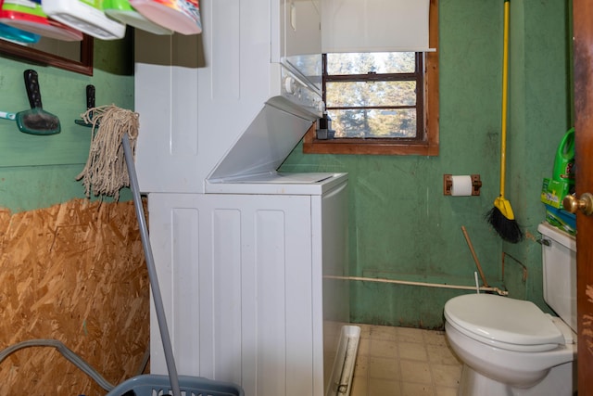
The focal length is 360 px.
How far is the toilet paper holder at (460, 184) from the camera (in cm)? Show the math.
Opposite edges: (443, 185), (481, 185)
Physical size: about 23.7 cm
Size in the image = 481 - 443 = 38 px
Depth = focal length * physical size / size in the image = 360 * 23.7 / 38 = 224.5 cm
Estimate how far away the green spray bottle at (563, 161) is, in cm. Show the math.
Opposite edges: (567, 130), (566, 194)
Physical size: about 28.2 cm
Size in the image = sqrt((567 - 566)^2 + (194 - 130)^2) = 64 px
Depth = focal length * physical size / size in the image = 360 * 28.2 / 64 = 158.6 cm
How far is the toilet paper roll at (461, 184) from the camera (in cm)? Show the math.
Opposite edges: (451, 186), (472, 186)
Physical size: about 12.5 cm
Size in the image = 472 - 451 = 21 px
Depth = focal length * physical size / size in the image = 360 * 12.5 / 21 = 214.3 cm
